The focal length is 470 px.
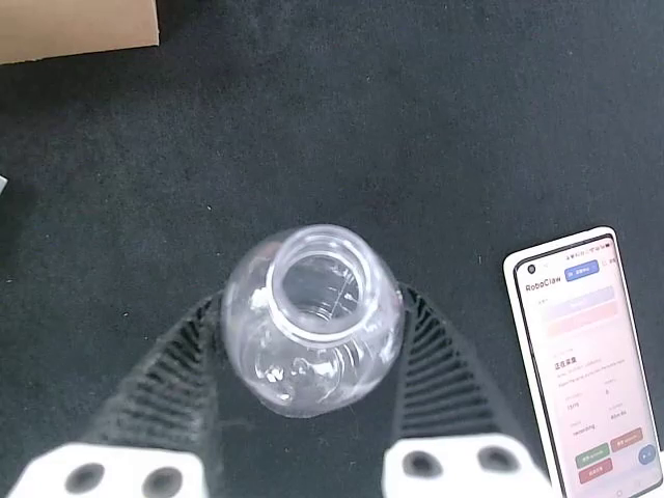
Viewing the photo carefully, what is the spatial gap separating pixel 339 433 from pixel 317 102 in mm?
165

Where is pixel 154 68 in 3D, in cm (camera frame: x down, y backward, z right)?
(-8.1, -21.8, -7.9)

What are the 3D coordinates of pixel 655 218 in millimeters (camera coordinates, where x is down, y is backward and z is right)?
(-15, -282, 197)

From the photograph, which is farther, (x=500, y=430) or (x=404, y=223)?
(x=404, y=223)

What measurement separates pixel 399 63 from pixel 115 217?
6.32 inches

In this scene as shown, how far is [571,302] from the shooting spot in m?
0.27

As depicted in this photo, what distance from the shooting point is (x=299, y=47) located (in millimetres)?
234

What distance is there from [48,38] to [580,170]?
27.3 cm

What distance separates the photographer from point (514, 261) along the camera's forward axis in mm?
258

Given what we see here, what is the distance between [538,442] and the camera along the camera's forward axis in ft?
0.85

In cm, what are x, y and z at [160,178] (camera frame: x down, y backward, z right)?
(-3.0, -21.7, -7.6)

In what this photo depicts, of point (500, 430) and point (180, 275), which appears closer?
point (500, 430)

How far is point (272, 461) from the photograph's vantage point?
0.746 feet

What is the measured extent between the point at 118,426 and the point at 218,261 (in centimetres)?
14.1

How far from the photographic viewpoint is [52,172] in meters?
0.21

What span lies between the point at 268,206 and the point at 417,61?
0.366ft

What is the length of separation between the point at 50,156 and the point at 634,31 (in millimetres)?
330

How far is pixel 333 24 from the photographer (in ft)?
0.78

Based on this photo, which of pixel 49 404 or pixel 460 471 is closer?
pixel 460 471

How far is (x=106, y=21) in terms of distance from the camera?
185mm

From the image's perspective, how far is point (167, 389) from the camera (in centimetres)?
9.5
